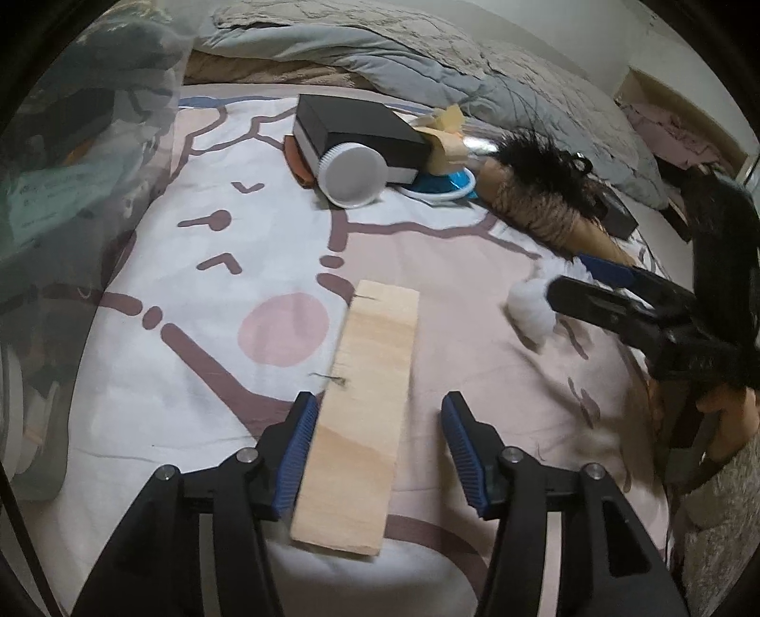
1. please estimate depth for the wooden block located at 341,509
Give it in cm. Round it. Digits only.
8
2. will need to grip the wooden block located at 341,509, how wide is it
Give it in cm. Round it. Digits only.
3
